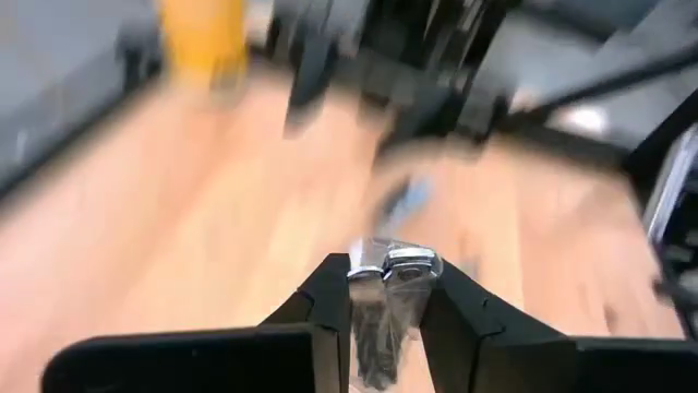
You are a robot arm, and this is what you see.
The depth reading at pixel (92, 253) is 33.5 centimeters.
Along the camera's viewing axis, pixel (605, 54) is 81.8 centimeters out.
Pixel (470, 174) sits 49.1 centimeters from the camera.
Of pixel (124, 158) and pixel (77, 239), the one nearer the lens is pixel (77, 239).
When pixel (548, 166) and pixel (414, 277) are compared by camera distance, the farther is pixel (548, 166).
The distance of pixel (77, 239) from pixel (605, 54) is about 105.6 centimeters.
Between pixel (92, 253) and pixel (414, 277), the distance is 36.2 centimeters.
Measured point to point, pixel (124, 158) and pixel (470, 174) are 43.9 centimeters apart.
